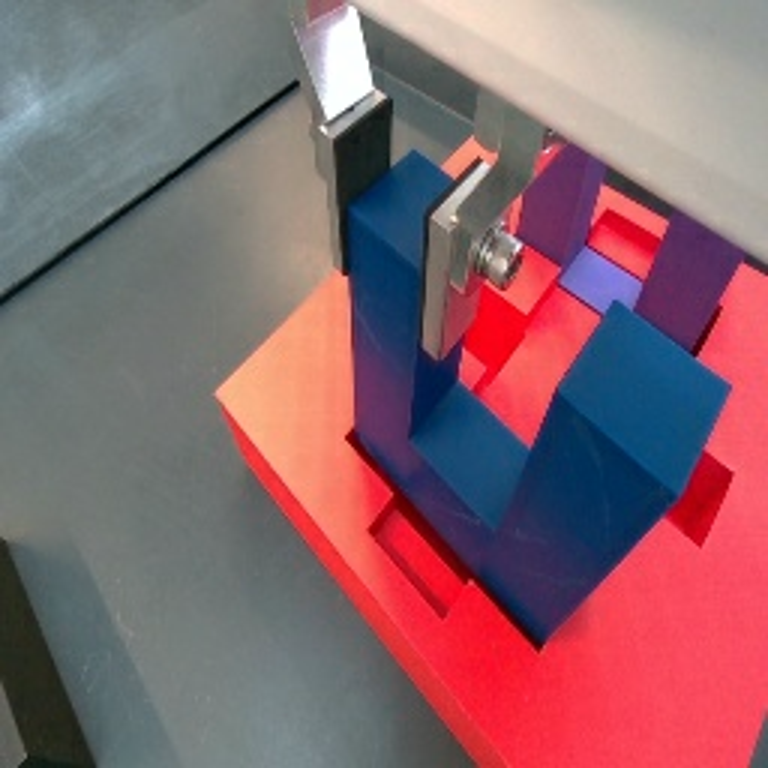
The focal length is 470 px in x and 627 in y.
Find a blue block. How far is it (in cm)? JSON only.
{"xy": [622, 436], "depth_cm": 10.7}
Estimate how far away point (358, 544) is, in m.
0.194
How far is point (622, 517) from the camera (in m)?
0.115
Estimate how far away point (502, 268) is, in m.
0.114
